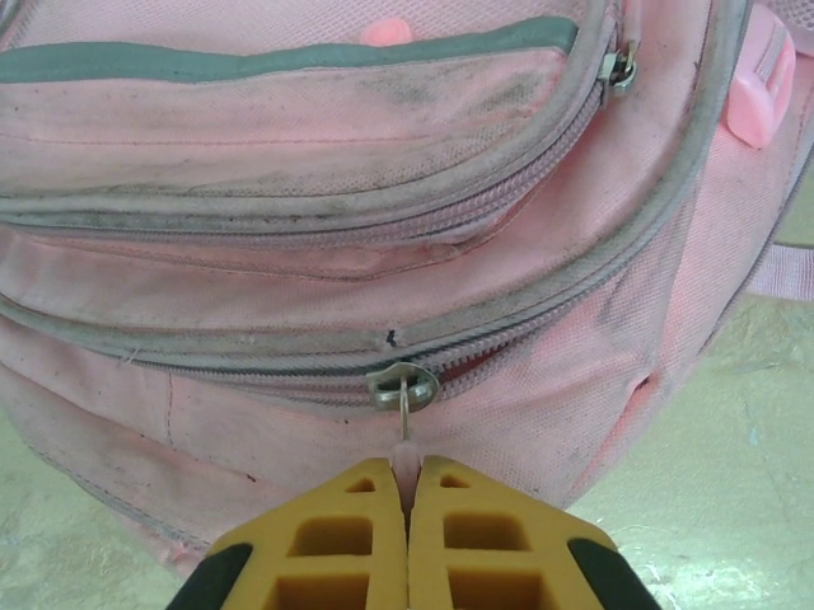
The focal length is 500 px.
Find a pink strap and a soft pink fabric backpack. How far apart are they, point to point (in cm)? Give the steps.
Pink strap: pixel (784, 276), depth ≈ 23.4 cm
Soft pink fabric backpack: pixel (281, 212), depth ≈ 11.1 cm
Offset in the image plane ≈ 20.9 cm
Depth offset = 23.4 − 11.1 = 12.3 cm
Straight-line distance = √(offset in the image plane² + depth offset²) = √(20.9² + 12.3²) = 24.3 cm
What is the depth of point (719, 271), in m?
0.13
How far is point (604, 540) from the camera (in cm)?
6.4
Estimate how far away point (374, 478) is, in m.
0.08
